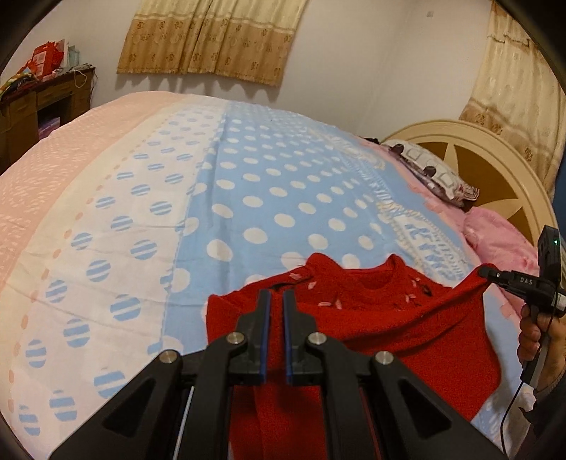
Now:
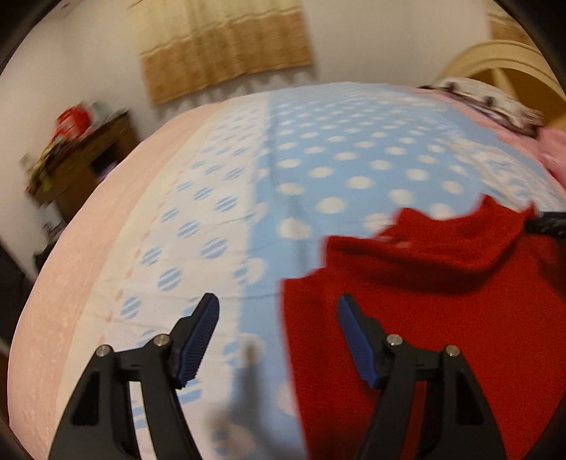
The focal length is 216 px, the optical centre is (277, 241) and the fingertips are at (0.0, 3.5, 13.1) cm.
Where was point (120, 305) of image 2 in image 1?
[46, 285]
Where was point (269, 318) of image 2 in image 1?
[190, 327]
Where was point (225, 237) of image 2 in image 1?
[155, 242]
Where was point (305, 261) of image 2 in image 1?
[226, 281]
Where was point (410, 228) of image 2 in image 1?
[319, 271]
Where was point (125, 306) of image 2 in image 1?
[51, 288]
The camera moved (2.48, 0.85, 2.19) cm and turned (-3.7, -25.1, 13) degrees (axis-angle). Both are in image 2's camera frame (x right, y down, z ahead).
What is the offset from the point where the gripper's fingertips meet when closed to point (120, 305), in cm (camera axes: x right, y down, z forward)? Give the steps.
In image 1: (46, 285)
Lens distortion: too large to triangulate
Estimated depth ≈ 18.4 cm
Right of the camera ≈ -17.2 cm
Down from the camera ≈ 6.9 cm
Offset = (right, down, depth) - fingertips = (-17.2, 6.9, 18.4) - (0.0, 3.5, 13.1) = (-17.2, 3.4, 5.3) cm
Between the fingers? no
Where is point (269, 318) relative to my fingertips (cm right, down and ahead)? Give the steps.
In image 1: (190, 327)
Lens distortion: too large to triangulate
Estimated depth ≈ 15.5 cm
Right of the camera ≈ -0.6 cm
Down from the camera ≈ 5.8 cm
Offset = (right, down, depth) - fingertips = (-0.6, 5.8, 15.5) - (0.0, 3.5, 13.1) = (-0.6, 2.3, 2.4) cm
Between the fingers? no
